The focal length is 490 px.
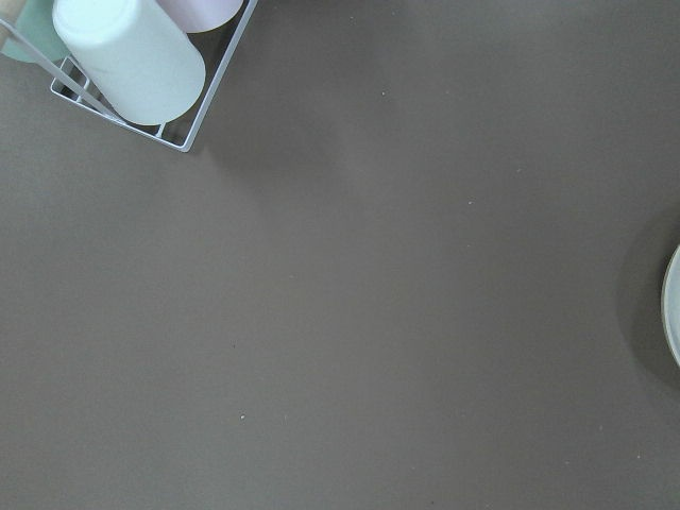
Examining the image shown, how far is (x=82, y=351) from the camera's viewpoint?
442mm

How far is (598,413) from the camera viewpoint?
43.8 centimetres

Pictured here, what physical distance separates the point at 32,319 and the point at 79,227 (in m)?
0.09

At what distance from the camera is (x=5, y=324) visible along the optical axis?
445 mm

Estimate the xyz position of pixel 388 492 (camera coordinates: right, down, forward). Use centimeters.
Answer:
(4.0, 20.7, 43.2)

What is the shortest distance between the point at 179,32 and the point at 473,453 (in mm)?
411

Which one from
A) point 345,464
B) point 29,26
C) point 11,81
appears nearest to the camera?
point 29,26

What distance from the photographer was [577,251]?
44.8 centimetres

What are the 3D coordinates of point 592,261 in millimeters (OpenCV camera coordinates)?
(227, 4, 448)

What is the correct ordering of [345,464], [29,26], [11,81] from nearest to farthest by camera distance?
1. [29,26]
2. [345,464]
3. [11,81]

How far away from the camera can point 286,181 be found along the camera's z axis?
452mm

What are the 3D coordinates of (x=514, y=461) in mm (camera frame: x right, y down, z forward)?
(152, 181, 434)

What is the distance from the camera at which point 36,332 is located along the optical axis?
44.4 cm

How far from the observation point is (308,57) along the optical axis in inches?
18.09

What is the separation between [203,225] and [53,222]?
0.451ft

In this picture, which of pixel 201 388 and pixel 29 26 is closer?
pixel 29 26

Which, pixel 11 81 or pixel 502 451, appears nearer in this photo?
pixel 502 451

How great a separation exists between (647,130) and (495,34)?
0.17m

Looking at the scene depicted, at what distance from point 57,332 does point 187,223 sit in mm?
151

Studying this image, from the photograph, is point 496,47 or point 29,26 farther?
point 496,47

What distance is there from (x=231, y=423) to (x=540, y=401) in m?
0.28

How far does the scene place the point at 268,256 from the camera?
1.469ft

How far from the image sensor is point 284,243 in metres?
0.45
